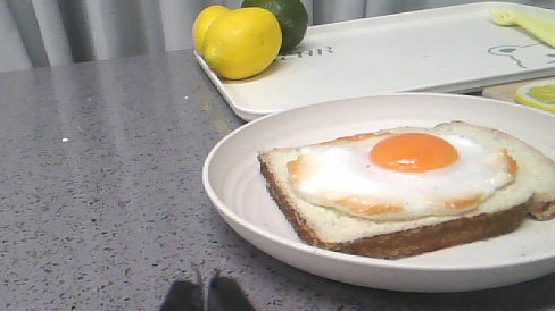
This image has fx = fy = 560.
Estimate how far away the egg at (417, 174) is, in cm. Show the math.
True size ≈ 10.6 cm
Edge pixels: (291, 182), (516, 169)
Size in the image = sqrt((516 - 291)^2 + (182 - 169)^2) = 225 px
Distance = focal length * true size / size in the image = 560 * 10.6 / 225 = 26.4 cm
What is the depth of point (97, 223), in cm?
31.1
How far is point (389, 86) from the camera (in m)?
0.46
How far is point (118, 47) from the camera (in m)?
0.71
